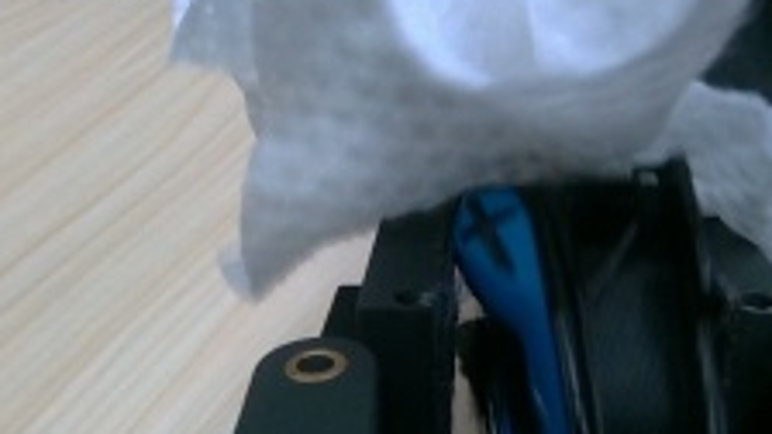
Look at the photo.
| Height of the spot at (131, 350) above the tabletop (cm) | 0.0 |
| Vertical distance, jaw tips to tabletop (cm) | 10.4 |
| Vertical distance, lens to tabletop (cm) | 18.7 |
